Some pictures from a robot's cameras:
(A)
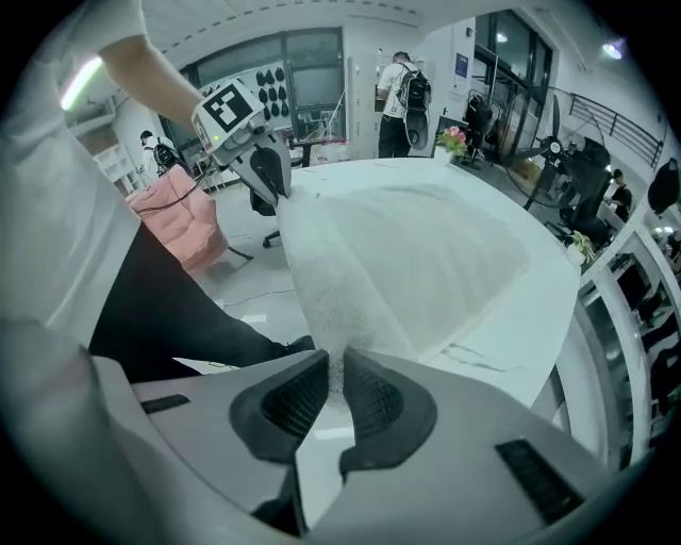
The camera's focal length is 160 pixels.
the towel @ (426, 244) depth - 227 mm.
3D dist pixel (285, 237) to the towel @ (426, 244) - 202 mm.
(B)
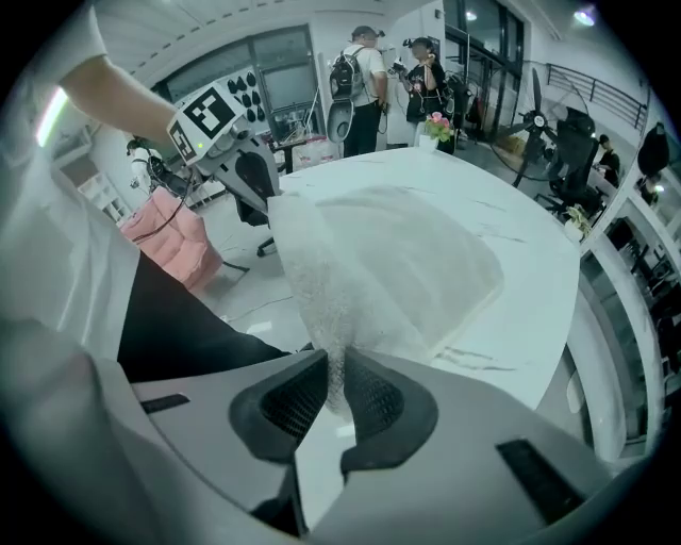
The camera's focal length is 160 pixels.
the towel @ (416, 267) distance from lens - 195 mm.
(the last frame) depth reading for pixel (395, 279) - 188 mm.
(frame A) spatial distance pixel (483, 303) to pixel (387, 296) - 128 mm.
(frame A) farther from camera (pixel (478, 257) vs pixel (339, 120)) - Pixel (339, 120).
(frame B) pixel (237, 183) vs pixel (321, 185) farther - Pixel (321, 185).
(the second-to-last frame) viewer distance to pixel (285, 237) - 195 mm.
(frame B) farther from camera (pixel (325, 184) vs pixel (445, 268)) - Pixel (325, 184).
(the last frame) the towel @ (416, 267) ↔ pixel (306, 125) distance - 3251 mm.
